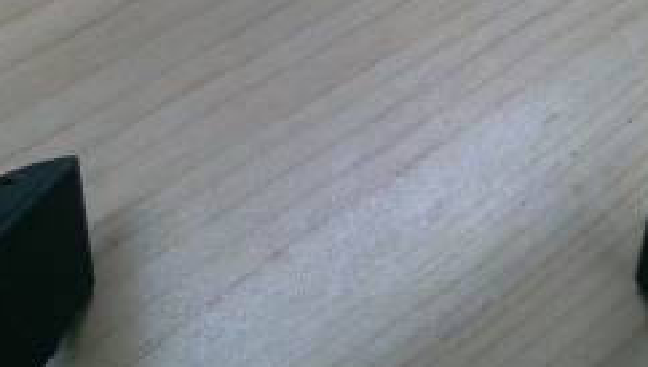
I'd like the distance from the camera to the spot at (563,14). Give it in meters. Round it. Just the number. 0.15
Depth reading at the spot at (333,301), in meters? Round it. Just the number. 0.12
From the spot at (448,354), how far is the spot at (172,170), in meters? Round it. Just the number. 0.07
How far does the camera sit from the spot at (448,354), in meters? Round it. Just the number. 0.12
